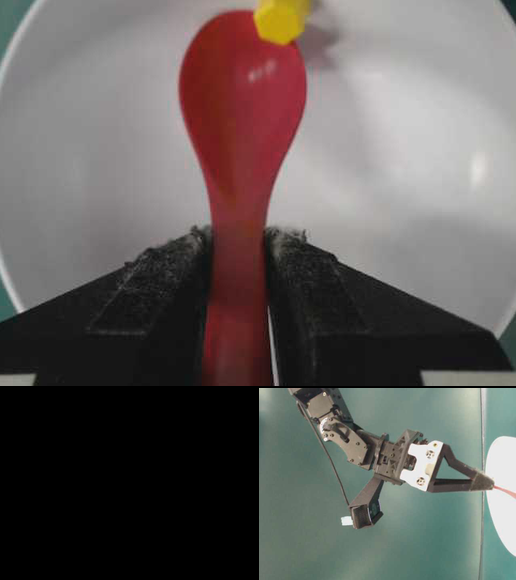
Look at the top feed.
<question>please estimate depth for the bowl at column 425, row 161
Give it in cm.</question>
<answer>~23.2 cm.</answer>
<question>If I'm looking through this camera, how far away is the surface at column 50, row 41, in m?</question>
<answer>~0.222 m.</answer>
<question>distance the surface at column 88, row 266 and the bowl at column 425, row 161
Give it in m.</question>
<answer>~0.119 m.</answer>
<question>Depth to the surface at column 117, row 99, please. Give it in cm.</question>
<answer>~24.9 cm.</answer>
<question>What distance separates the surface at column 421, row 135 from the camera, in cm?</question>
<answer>~23.4 cm.</answer>
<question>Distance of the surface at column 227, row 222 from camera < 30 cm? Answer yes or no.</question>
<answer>Yes.</answer>
